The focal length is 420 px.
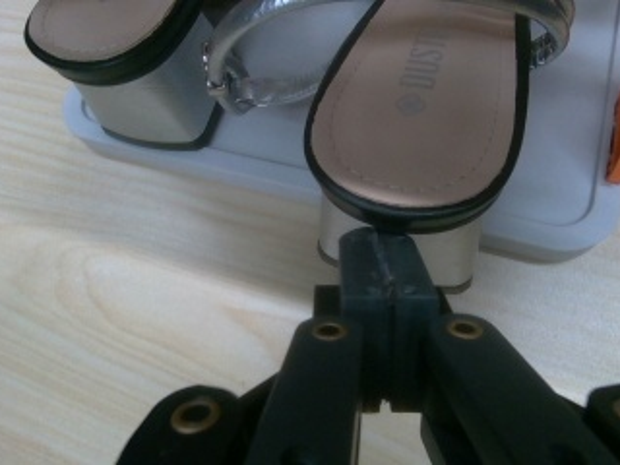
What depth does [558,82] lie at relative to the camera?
16.1cm

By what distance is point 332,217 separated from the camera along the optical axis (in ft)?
0.316

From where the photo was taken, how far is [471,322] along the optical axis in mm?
71

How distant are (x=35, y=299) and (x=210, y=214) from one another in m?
0.082

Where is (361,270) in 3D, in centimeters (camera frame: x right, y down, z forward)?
(1.0, 0.7, 8.3)

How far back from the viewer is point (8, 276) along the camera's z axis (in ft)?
0.627

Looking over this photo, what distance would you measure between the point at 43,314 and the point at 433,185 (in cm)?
17.3

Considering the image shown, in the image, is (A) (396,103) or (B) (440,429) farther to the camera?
(A) (396,103)

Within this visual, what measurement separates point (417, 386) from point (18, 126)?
0.769 ft

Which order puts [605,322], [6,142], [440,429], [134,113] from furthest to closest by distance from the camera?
[6,142]
[134,113]
[605,322]
[440,429]

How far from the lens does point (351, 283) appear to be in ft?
0.261

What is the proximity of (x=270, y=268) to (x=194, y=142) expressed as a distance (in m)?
0.062

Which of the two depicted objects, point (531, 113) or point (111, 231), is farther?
point (111, 231)

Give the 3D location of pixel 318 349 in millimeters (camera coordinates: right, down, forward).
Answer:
(1, 18, 66)

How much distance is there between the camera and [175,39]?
0.469ft

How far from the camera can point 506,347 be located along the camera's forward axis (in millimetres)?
64

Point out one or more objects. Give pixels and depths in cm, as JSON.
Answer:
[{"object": "grey tray", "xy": [545, 208], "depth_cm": 14.5}, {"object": "sandal", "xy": [419, 107], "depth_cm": 9.2}]

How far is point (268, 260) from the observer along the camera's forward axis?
17.1 cm
